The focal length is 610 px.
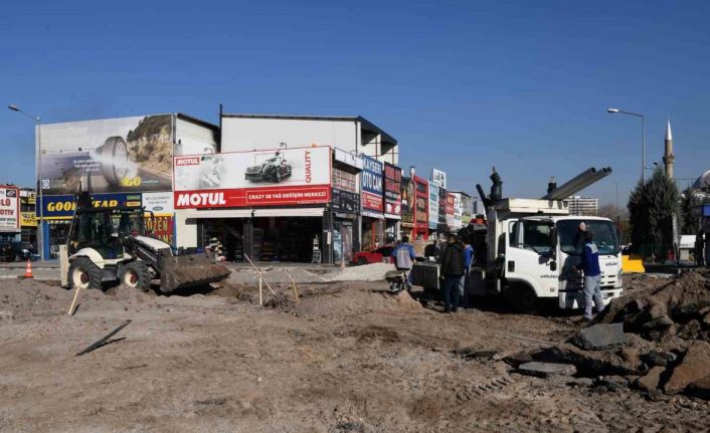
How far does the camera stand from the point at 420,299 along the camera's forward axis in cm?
1550

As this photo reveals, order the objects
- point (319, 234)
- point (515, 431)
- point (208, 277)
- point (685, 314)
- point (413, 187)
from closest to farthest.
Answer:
point (515, 431)
point (685, 314)
point (208, 277)
point (319, 234)
point (413, 187)

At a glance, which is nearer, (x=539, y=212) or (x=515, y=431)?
(x=515, y=431)

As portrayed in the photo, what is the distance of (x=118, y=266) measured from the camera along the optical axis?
675 inches

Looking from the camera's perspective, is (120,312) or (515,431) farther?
(120,312)

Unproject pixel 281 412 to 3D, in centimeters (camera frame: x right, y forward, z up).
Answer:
(-72, 595, -190)

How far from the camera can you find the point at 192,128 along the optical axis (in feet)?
143

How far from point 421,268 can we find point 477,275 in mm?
2020

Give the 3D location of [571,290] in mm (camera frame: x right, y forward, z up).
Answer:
(4284, 12141, -1471)

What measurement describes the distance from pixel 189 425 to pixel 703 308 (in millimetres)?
6909

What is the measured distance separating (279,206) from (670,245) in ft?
79.4

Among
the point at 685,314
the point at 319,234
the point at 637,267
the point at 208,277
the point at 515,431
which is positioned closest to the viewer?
the point at 515,431

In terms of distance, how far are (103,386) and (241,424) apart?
2.21m

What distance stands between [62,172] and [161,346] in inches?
1532

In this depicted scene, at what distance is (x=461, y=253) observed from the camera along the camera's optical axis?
13039mm

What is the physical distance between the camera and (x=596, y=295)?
460 inches

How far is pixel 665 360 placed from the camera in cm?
659

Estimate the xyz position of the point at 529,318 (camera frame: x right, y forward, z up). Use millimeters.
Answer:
(3482, 12258, -2047)

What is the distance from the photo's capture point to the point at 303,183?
3531 centimetres

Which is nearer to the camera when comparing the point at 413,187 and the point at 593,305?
the point at 593,305

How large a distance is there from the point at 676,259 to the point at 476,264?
24.8m

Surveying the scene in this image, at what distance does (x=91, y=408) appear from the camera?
19.9 ft

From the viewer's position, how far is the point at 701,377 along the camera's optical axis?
20.0 feet
